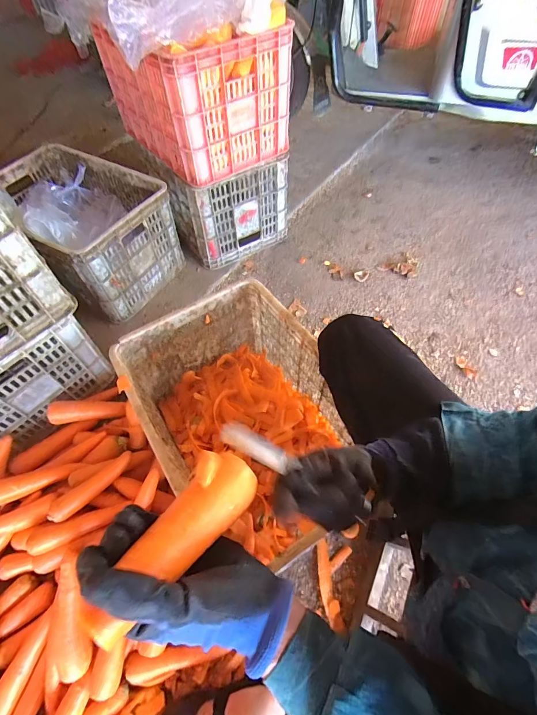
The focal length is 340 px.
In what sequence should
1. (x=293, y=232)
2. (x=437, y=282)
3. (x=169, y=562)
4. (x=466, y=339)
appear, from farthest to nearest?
(x=293, y=232) → (x=437, y=282) → (x=466, y=339) → (x=169, y=562)

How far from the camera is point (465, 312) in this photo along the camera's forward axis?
105.3cm

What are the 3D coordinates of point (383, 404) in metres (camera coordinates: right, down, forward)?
(0.169, 0.069, 0.496)

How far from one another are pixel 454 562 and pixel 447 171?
167.5cm

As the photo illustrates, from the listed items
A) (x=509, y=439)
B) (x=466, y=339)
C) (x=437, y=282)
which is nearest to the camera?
(x=509, y=439)

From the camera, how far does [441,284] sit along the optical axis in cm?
111.0

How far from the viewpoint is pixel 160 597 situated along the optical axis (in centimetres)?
22.6

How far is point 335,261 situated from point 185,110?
645 mm

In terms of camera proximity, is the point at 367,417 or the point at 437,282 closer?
the point at 367,417

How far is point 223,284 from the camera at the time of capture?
118.5cm

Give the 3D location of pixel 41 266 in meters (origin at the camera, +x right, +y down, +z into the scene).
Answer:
(-0.428, -0.171, 0.634)

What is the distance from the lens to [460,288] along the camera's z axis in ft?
3.630

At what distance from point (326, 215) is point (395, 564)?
3.944 ft

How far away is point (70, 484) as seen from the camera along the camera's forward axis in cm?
71.9

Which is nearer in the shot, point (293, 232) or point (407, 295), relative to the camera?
point (407, 295)

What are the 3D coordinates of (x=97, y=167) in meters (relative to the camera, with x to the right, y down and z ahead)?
(-0.559, -0.621, 1.101)

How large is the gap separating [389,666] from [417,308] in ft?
3.212

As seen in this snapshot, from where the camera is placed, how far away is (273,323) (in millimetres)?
781

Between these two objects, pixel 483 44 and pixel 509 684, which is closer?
pixel 509 684

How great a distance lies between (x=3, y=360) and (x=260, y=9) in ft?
3.056

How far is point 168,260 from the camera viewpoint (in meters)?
1.134

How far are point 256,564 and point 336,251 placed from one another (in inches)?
44.83

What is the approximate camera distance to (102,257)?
90.1cm
